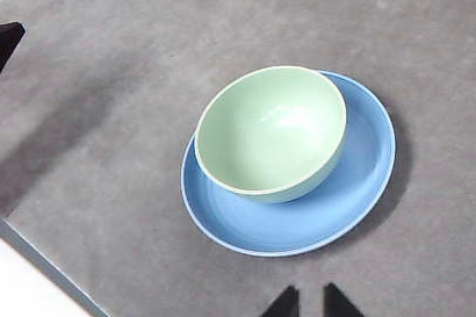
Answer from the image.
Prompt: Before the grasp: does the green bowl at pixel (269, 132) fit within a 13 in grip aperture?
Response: yes

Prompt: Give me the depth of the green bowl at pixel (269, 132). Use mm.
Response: It's 496 mm away.

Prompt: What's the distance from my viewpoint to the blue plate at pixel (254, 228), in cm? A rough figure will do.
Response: Approximately 46 cm.

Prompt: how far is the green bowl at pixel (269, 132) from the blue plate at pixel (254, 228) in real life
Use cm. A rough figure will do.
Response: roughly 10 cm

